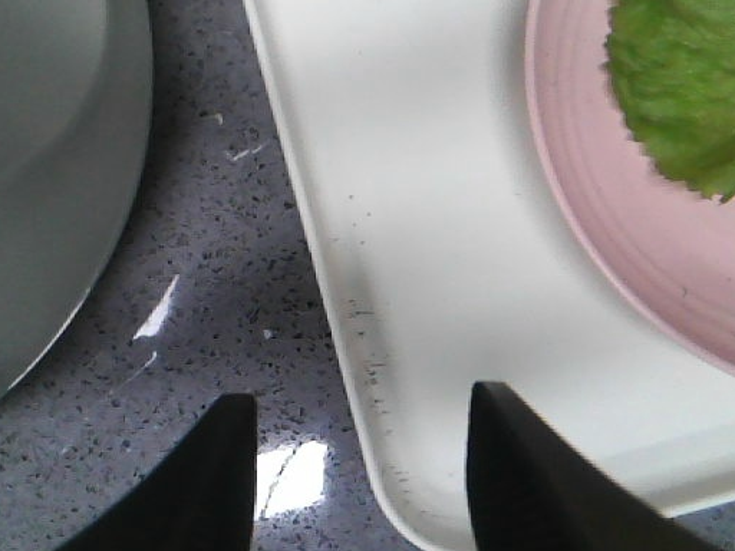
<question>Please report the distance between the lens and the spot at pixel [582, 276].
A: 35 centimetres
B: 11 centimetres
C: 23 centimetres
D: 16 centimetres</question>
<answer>C</answer>
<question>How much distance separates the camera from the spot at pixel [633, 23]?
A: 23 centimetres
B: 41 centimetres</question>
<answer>A</answer>
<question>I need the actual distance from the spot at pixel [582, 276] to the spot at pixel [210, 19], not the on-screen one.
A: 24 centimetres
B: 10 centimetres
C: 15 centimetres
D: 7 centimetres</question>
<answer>C</answer>
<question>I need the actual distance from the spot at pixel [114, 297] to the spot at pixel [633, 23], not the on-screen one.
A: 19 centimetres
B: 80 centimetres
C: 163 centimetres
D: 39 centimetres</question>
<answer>A</answer>
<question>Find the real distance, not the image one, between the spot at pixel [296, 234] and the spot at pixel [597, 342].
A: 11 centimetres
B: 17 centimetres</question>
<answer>A</answer>
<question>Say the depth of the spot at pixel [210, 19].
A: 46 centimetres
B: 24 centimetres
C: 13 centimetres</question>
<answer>B</answer>
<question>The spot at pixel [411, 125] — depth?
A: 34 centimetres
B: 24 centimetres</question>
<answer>B</answer>
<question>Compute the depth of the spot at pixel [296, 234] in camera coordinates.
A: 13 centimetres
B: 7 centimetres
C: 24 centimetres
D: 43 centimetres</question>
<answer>C</answer>
